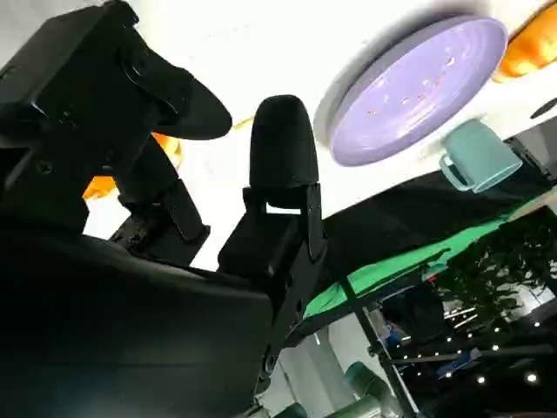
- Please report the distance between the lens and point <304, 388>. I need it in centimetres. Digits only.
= 119.0
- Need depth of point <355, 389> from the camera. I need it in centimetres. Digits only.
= 103.9
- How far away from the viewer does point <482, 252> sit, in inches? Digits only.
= 82.8
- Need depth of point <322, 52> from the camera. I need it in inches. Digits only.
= 10.5
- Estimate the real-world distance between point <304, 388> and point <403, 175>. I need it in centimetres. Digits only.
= 92.5
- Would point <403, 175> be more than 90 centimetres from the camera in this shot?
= no
